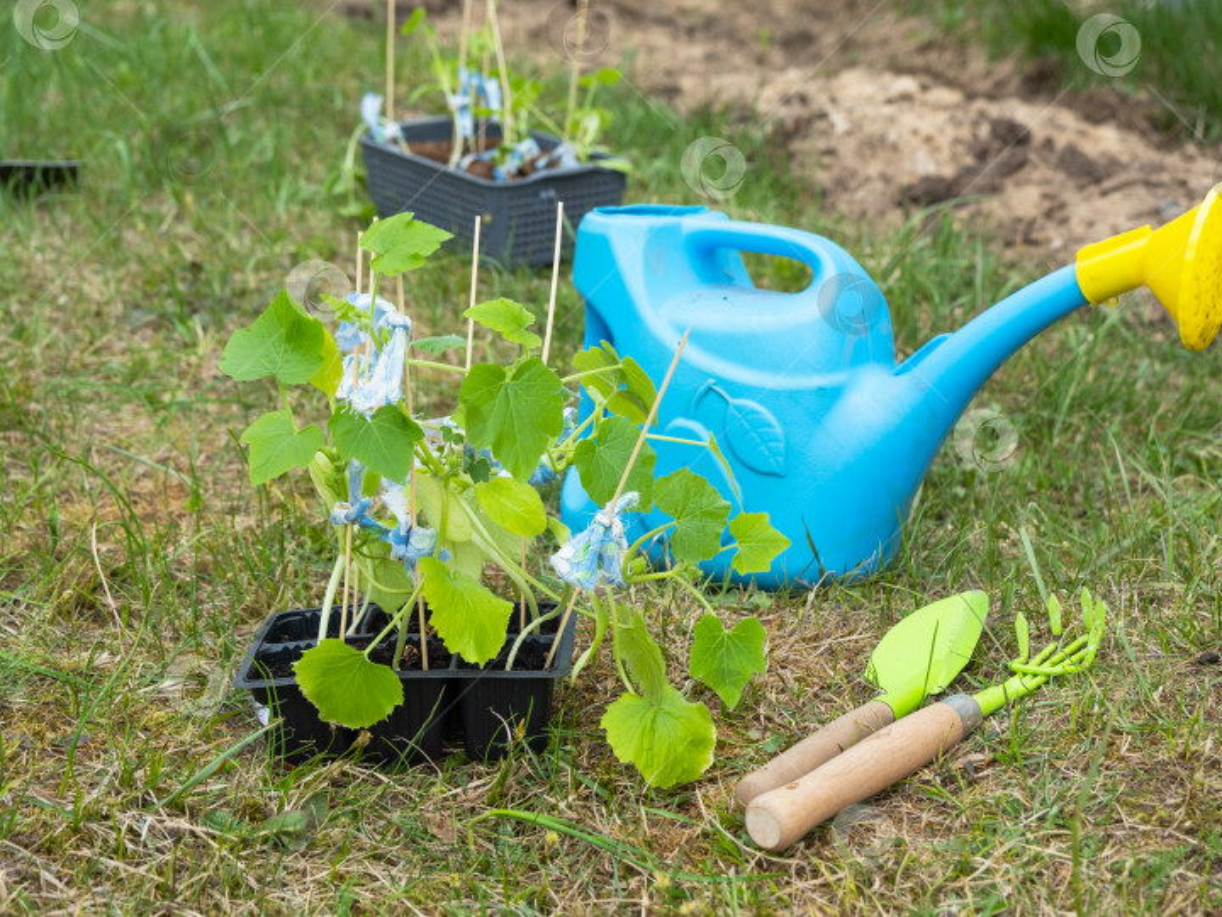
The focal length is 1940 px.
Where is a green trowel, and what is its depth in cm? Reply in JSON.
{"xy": [898, 681], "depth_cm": 138.2}
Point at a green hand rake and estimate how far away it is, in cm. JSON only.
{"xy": [919, 736], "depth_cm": 129.5}
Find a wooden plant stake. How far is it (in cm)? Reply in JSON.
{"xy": [343, 607], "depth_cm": 131.3}
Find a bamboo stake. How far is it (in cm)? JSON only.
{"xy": [413, 471], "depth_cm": 125.5}
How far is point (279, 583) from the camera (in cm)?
149.4
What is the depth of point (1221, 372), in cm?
190.7
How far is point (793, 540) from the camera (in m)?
1.497
